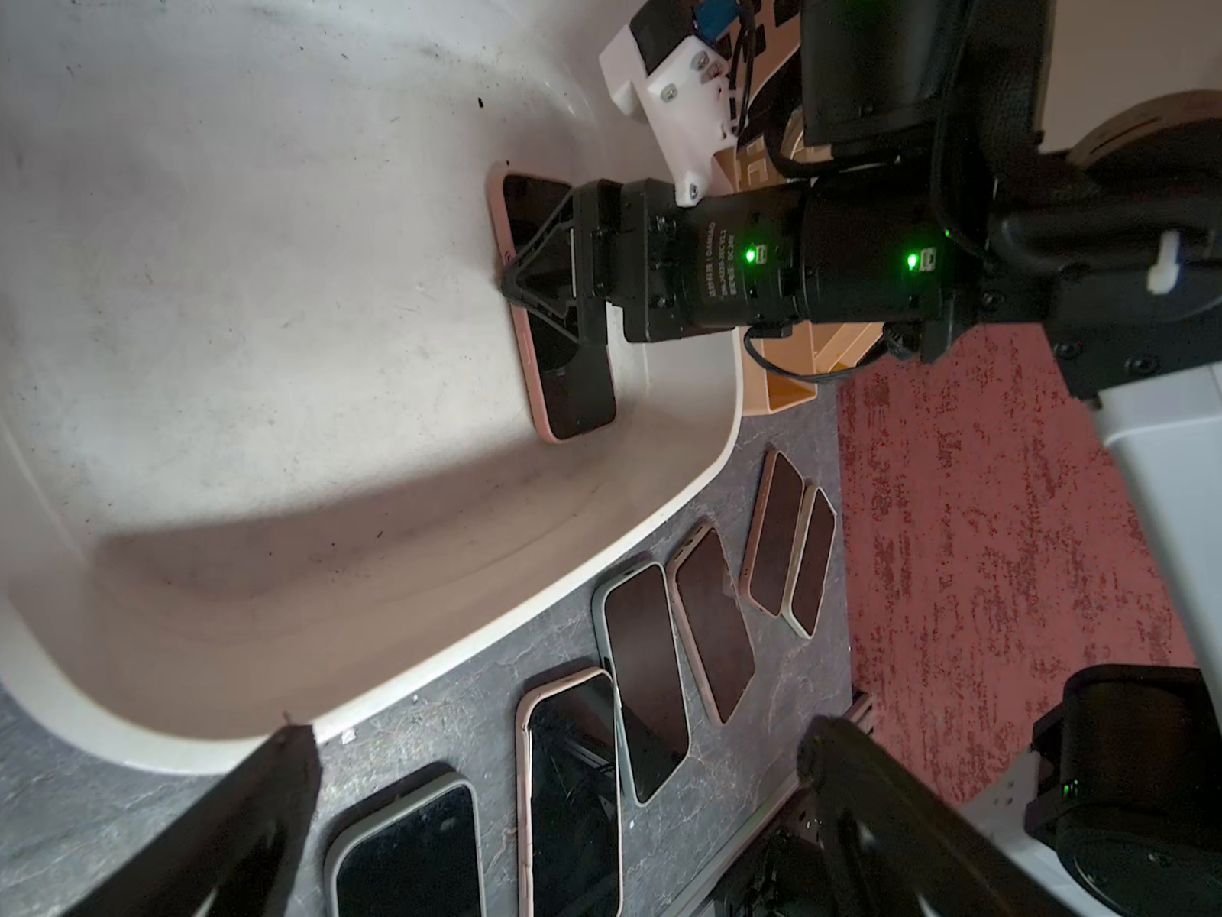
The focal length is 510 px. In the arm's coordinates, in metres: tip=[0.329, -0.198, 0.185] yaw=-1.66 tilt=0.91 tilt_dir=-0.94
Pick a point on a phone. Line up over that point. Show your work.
Phone: at (567, 711)
Where the gripper would land: (299, 614)
Offset right in the image ≈ 0.156 m
Offset up in the image ≈ -0.078 m
Image right, in the arm's axes = (cos(yaw), sin(yaw)) = (cos(-1.66), sin(-1.66)) = (-0.089, -0.996)
Image up, in the arm's axes = (-sin(yaw), cos(yaw)) = (0.996, -0.089)
Move = offset right × image right + offset up × image up = 0.156 × (-0.089, -0.996) + (-0.078) × (0.996, -0.089) = (-0.092, -0.148) m
New position = tip + move = (0.329, -0.198) + (-0.092, -0.148) = (0.237, -0.346) m
Length of the move = √((-0.092)² + (-0.148)²) = 0.174 m
Lined up before moving (within 0.02 m)? 0.174 ≥ 0.02, so no
